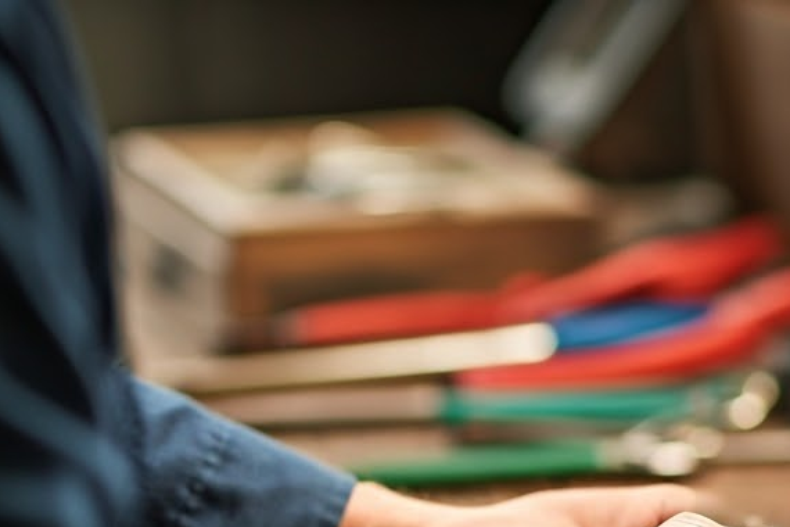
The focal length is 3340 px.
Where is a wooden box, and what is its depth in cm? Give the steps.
Pixel: (330, 217)
Edge pixels: (119, 239), (596, 189)
Size in the image = sqrt((596 - 119)^2 + (239 - 189)^2) = 480 px
True size ≈ 21.1 cm
Distance from the camera = focal length * true size / size in the image = 3340 * 21.1 / 480 = 146.8 cm
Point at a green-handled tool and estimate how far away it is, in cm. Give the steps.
Pixel: (510, 409)
Edge pixels: (218, 409), (776, 393)
Size in the image = sqrt((776 - 218)^2 + (409 - 393)^2) = 558 px
True size ≈ 21.3 cm
Distance from the camera = focal length * true size / size in the image = 3340 * 21.3 / 558 = 127.5 cm
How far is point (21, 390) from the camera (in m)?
0.675
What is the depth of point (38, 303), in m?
0.675
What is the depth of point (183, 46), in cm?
185.2
